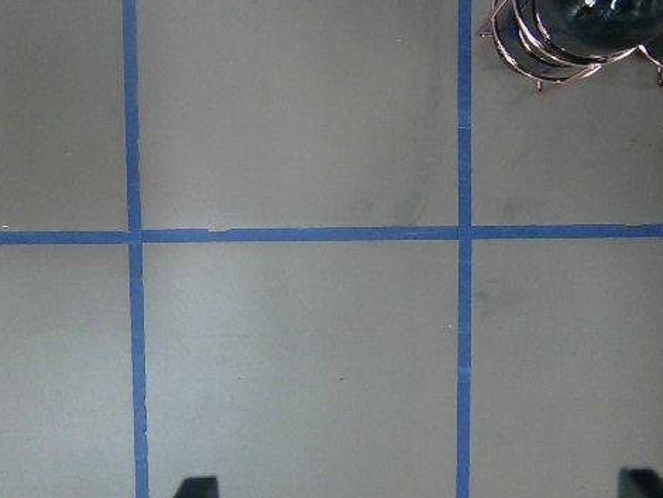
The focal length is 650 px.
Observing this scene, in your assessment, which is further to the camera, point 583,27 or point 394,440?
point 394,440

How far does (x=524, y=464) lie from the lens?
48.8 cm

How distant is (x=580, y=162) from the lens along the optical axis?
0.47 metres

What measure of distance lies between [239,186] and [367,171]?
95mm

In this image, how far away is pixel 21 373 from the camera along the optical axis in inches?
19.93

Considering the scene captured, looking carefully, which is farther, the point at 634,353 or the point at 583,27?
the point at 634,353

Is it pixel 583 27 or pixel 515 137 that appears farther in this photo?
pixel 515 137

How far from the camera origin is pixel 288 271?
487mm

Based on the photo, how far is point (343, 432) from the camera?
19.47 inches

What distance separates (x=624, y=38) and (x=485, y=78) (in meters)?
0.17

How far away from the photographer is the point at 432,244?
0.48 meters

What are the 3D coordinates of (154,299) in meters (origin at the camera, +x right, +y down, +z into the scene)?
(-0.131, 0.038, 0.495)

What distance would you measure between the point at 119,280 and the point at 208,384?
10.2 centimetres

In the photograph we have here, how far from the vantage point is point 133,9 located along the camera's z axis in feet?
1.57

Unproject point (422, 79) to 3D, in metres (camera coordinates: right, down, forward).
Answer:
(0.066, -0.123, 0.468)

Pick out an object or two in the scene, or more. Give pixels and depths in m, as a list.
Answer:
- basket (532, 48): 0.379 m

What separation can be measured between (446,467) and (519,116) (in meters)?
0.27

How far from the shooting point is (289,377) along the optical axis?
494 millimetres
